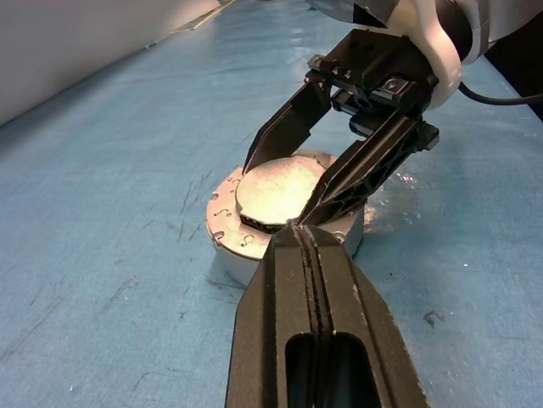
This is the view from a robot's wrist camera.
1. Which would the camera see as farther away: pixel (459, 302) or pixel (147, 281)?
(A) pixel (147, 281) (B) pixel (459, 302)
A
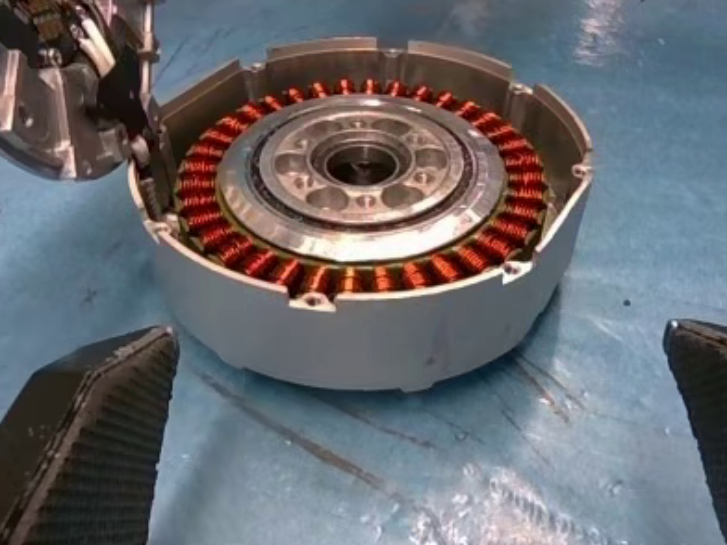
2. Which would the camera see as farther away: pixel (280, 0) or pixel (236, 171)?
(A) pixel (280, 0) (B) pixel (236, 171)
A
